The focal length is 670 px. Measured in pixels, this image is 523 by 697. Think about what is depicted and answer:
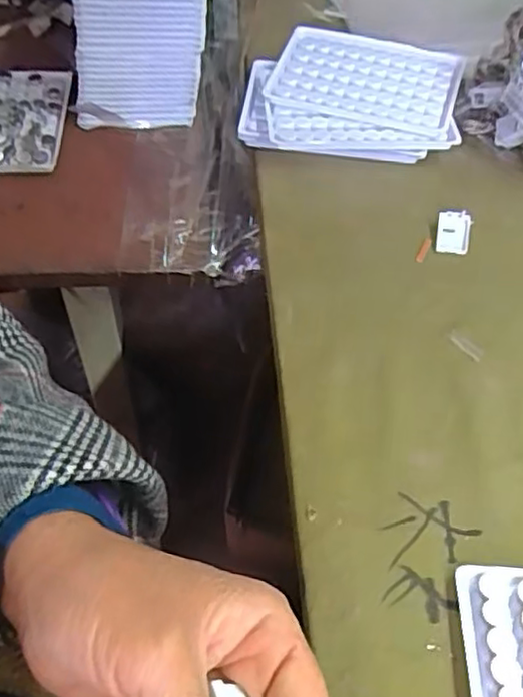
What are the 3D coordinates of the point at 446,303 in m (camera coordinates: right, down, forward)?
(0.108, -0.025, 0.398)

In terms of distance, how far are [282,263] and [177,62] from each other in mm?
217

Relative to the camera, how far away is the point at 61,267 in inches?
18.22

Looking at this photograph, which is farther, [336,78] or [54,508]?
[336,78]

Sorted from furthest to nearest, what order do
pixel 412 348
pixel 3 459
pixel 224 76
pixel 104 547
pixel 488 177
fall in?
pixel 224 76
pixel 488 177
pixel 412 348
pixel 3 459
pixel 104 547

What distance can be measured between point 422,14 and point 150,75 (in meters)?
0.26

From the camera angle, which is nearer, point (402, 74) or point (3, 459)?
point (3, 459)

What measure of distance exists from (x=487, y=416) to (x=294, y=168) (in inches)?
8.90

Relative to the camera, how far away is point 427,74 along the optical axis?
0.51 m

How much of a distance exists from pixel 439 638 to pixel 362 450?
95mm

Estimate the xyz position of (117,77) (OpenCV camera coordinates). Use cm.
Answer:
(-11.0, -20.5, 53.8)

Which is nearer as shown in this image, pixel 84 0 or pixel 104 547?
pixel 104 547

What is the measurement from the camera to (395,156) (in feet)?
1.56

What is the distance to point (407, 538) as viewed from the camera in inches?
12.10

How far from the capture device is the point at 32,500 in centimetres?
24.0

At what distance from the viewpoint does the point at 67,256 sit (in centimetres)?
46.8

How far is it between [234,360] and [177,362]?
100mm

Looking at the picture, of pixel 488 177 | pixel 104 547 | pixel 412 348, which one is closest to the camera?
pixel 104 547

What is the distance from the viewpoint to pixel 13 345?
33.6 cm

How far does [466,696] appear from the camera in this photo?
0.27 m

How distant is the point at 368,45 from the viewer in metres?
0.52

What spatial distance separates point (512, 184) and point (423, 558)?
0.29 m

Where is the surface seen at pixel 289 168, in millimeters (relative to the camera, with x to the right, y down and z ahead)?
(19, -122, 478)
